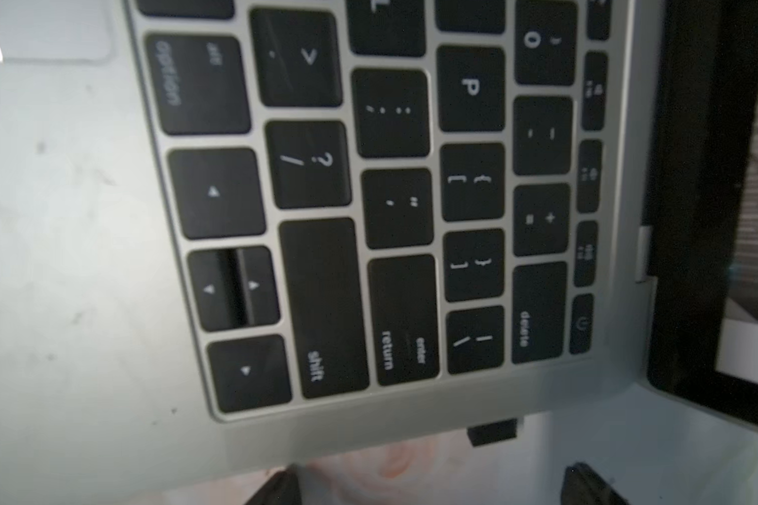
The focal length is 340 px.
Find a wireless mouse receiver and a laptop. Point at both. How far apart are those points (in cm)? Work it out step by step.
Wireless mouse receiver: at (493, 431), depth ≈ 10.8 cm
Laptop: at (93, 237), depth ≈ 7.0 cm
Gap in the image plane ≈ 10.5 cm
Depth gap = 10.8 − 7.0 = 3.8 cm
Straight-line distance = √(gap in the image plane² + depth gap²) = √(10.5² + 3.8²) = 11.2 cm
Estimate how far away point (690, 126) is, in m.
0.087
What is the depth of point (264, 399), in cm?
8.4
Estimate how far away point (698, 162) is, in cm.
8.6
